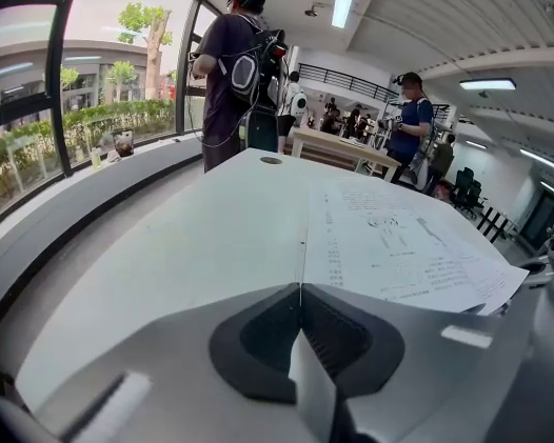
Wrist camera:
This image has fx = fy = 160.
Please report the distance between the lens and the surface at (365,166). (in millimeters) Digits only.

3788

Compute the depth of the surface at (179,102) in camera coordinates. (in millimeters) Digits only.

1836

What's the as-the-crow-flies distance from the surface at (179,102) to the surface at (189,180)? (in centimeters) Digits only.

123.4

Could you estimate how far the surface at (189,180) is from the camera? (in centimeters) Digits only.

195.3

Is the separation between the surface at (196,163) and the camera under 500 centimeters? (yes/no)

Yes

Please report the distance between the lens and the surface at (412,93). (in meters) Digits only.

0.916

